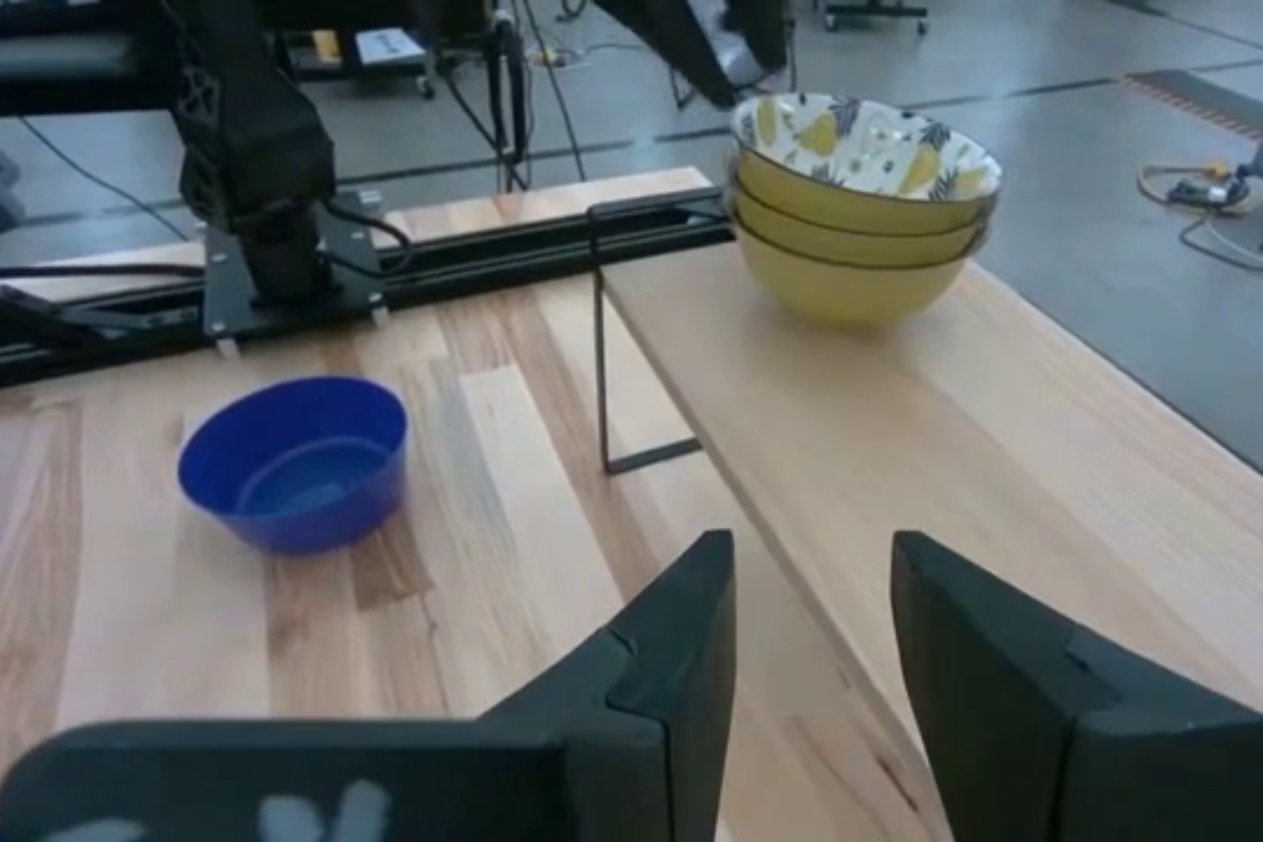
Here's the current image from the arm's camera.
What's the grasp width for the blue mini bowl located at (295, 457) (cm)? 11.9
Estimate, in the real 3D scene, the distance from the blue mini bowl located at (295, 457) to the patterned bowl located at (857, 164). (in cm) 38.3
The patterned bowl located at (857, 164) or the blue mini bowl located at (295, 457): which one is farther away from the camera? blue mini bowl
